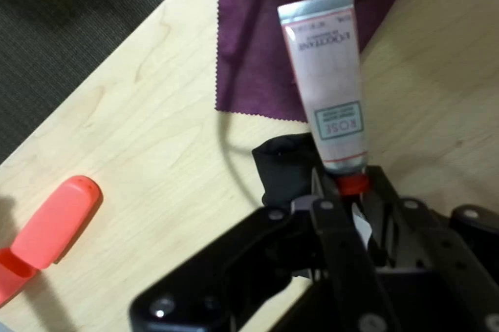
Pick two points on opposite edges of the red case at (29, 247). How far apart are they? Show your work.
Actual size ≈ 4.0 cm
Opposite edges: (16, 235), (49, 265)
Apparent size = √((49 - 16)² + (265 - 235)²) = 45 px
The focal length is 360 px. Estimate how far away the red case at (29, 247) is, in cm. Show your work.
Depth = focal length · actual size / apparent size = 360 · 4.0 / 45 = 32.0 cm
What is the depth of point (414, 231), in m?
0.109
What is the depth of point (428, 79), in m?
0.284
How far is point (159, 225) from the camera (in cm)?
35.7
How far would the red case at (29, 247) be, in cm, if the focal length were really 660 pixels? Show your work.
Depth = focal length · actual size / apparent size = 660 · 4.0 / 45 = 58.7 cm
